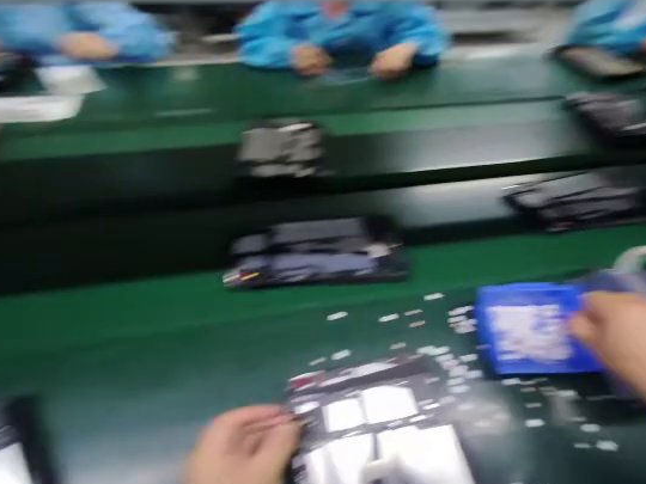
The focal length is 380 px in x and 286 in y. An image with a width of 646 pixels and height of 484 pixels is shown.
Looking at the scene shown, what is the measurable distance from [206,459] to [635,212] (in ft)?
2.43

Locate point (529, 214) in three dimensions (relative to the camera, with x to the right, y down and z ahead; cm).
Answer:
(34.8, -6.5, 60.5)

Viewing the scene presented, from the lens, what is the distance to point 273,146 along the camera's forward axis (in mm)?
777

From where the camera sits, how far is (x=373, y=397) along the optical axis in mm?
362

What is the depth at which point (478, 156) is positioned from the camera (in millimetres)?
1293

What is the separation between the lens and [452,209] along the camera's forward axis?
2.157 ft

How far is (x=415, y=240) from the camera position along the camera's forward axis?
22.52 inches

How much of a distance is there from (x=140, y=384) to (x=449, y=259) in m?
0.45

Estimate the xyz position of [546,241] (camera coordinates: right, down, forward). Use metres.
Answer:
(0.347, -0.003, 0.548)

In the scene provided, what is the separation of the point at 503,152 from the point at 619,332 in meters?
1.18

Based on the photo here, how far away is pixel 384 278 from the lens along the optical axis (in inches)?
20.87

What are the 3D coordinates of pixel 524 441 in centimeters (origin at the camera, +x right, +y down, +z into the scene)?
(21.4, 28.1, 34.4)

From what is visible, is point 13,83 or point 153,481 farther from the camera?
point 13,83

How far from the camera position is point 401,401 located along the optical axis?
35.1 centimetres

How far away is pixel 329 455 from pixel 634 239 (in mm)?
590

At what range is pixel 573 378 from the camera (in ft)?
1.28

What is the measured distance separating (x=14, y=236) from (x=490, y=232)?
0.78m

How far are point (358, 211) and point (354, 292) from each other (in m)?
0.23

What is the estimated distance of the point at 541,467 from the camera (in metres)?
0.32
